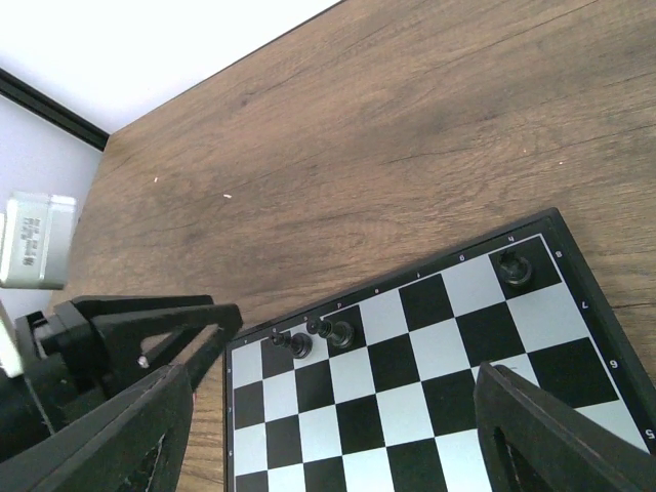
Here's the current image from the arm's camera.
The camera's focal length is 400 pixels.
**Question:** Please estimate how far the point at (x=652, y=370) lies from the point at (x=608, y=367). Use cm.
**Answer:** 2.4 centimetres.

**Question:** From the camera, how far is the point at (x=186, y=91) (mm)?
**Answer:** 681 millimetres.

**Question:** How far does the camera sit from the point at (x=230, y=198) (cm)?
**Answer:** 46.0 centimetres.

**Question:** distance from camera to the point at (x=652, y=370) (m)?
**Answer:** 0.199 metres.

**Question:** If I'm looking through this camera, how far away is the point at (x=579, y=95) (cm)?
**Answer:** 27.4 centimetres.

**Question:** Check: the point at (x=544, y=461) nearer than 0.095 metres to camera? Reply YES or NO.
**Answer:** YES.

